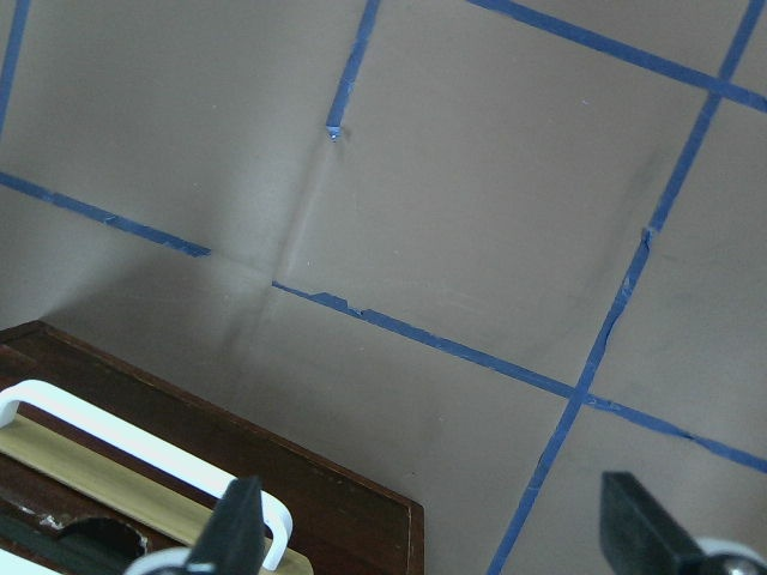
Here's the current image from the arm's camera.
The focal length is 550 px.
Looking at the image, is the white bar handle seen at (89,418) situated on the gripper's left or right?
left
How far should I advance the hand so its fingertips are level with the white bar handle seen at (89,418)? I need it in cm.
11.9 cm
